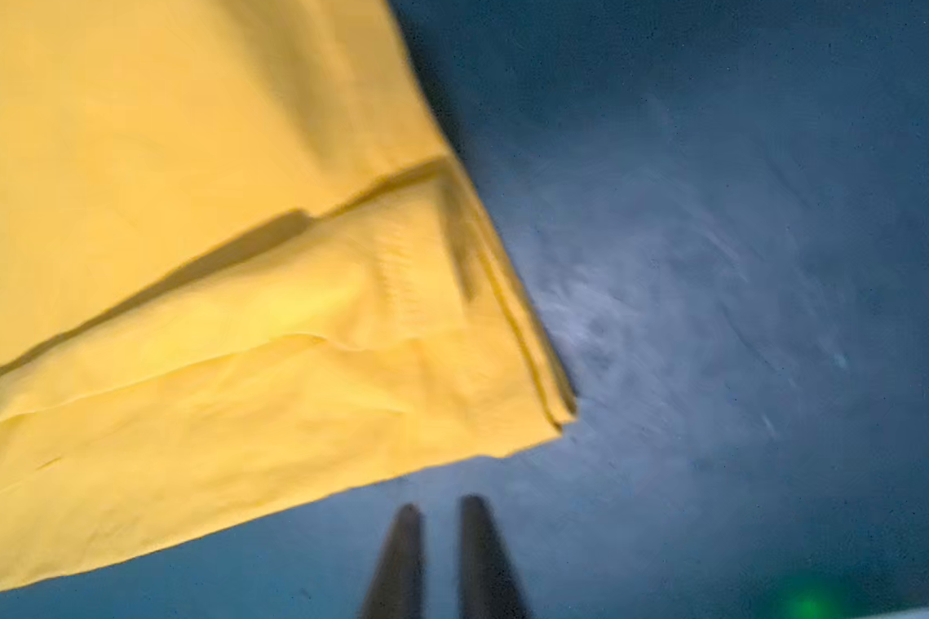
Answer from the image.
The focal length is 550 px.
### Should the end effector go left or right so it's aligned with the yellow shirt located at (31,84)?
Left.

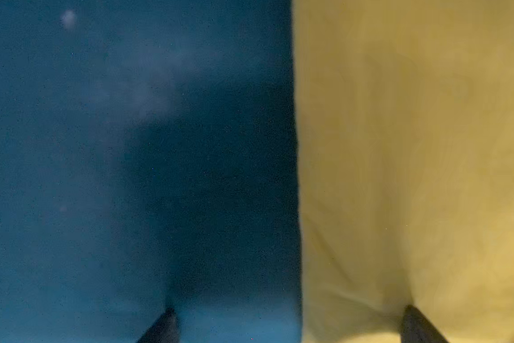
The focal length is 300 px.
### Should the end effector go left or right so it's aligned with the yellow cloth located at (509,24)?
Right.

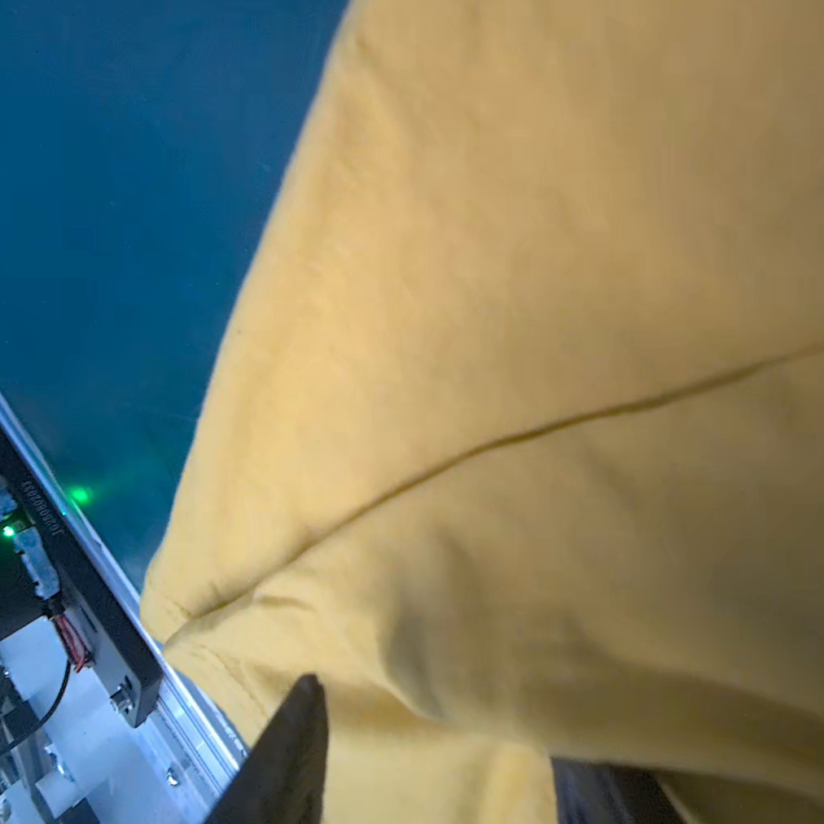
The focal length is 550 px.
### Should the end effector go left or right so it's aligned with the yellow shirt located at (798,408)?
Right.

